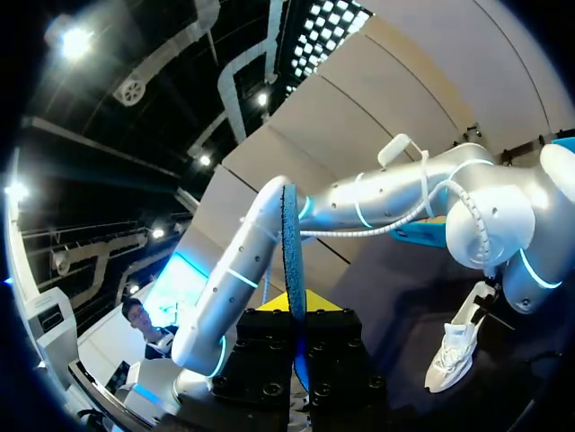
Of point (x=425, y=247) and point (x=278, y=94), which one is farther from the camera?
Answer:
Point (x=278, y=94).
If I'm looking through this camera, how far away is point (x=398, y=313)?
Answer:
Approx. 0.53 m.
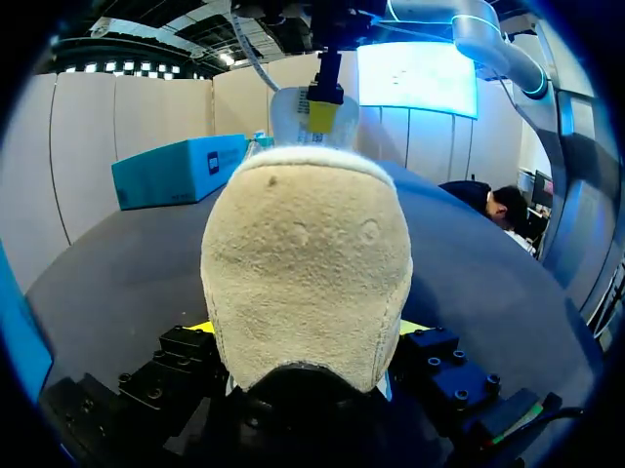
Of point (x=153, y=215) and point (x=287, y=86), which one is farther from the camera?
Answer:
Point (x=287, y=86).
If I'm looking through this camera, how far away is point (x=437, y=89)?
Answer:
Approx. 1.01 m.
